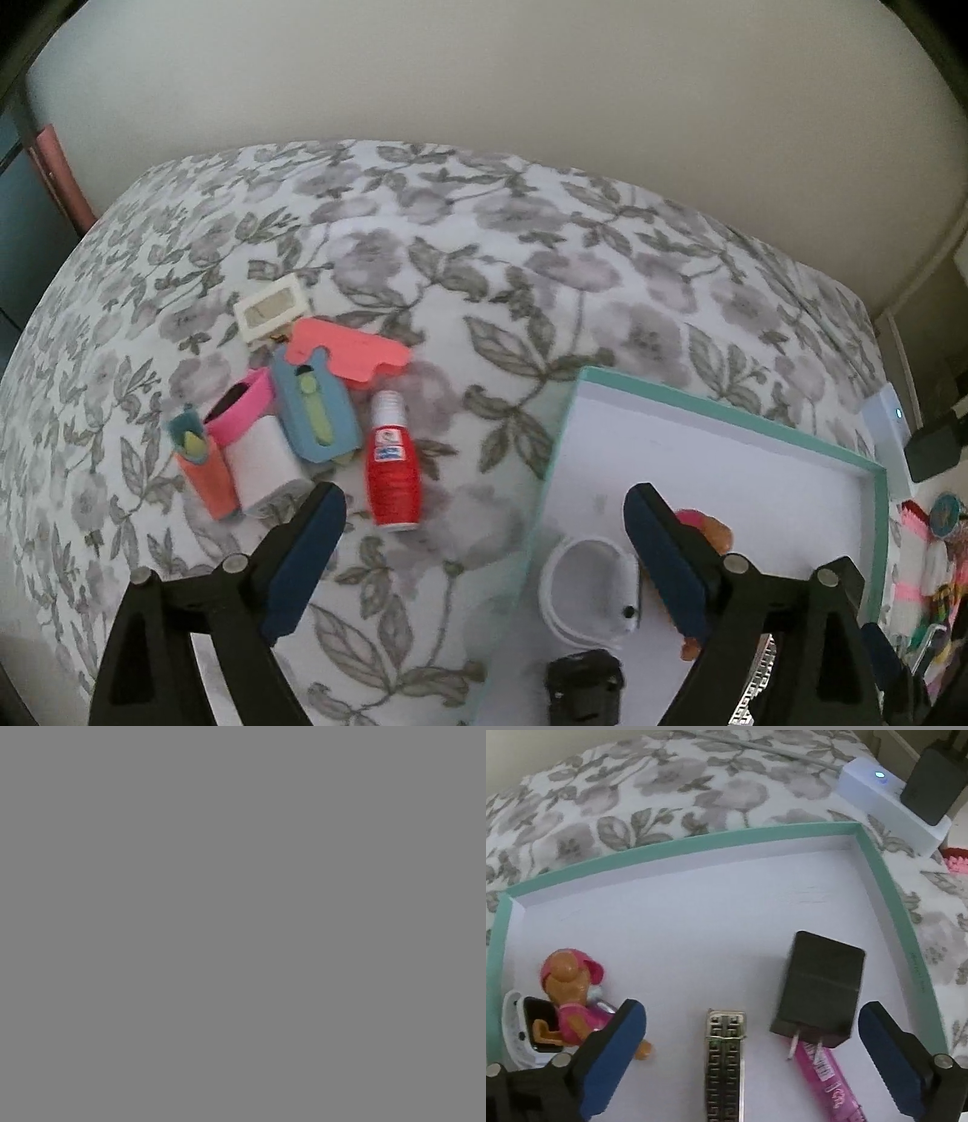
What depth would a depth sensor at the camera report for the white power strip seen at x=875, y=795?
Depth: 202 millimetres.
At what distance from the camera does the white watch seen at x=528, y=1030 appear?
The white watch seen at x=528, y=1030 sits about 126 millimetres away.
What's the depth of the pup toy seen at x=573, y=994 in this frame?
The depth is 134 millimetres.
What's the depth to the surface at x=598, y=747?
It's 306 millimetres away.
Distance from camera to the surface at x=905, y=763 minus distance to the pink lighter seen at x=833, y=1088: what is it?
167 millimetres, approximately.
